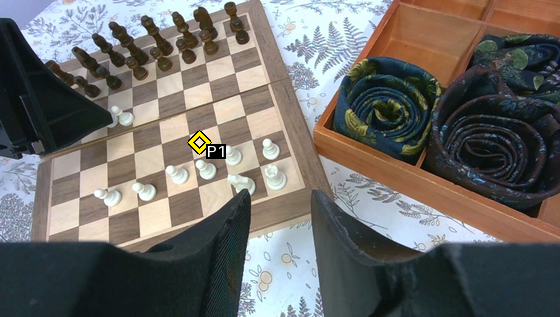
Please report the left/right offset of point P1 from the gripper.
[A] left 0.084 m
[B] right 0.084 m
[A]
